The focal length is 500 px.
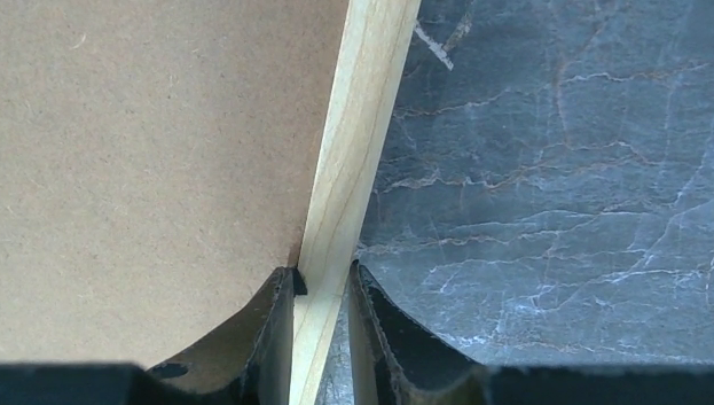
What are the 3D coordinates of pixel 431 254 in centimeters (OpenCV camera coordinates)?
(2.3, 1.6, 15.6)

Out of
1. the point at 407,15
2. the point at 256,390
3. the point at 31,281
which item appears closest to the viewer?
the point at 256,390

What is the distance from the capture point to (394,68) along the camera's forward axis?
0.120m

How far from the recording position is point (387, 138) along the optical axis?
13.8 cm

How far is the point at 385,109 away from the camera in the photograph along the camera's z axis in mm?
125

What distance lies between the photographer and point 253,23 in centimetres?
11.9

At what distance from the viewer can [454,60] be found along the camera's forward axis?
0.417ft

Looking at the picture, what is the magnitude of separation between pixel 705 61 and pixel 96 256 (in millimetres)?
179

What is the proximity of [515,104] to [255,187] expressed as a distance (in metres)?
0.074

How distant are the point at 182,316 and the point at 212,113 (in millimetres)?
77

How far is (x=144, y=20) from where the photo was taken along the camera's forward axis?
0.120 m

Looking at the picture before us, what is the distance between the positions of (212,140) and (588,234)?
11.2 cm

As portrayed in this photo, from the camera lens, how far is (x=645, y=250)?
151 mm

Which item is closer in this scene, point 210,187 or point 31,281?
point 210,187

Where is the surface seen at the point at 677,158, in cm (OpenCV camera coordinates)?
(8.5, -1.1, 13.6)

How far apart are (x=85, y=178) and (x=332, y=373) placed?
110 mm

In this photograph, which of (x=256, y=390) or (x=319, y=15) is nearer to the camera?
(x=256, y=390)

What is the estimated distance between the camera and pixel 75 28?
0.122 m

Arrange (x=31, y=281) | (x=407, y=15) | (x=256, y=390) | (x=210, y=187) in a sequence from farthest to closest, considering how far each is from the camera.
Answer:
(x=31, y=281) → (x=210, y=187) → (x=407, y=15) → (x=256, y=390)

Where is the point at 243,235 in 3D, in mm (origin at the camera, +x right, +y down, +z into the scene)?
(-35, 10, 150)

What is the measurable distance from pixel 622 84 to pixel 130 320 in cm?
16.9

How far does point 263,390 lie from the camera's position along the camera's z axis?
0.072 metres

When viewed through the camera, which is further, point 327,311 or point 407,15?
point 327,311
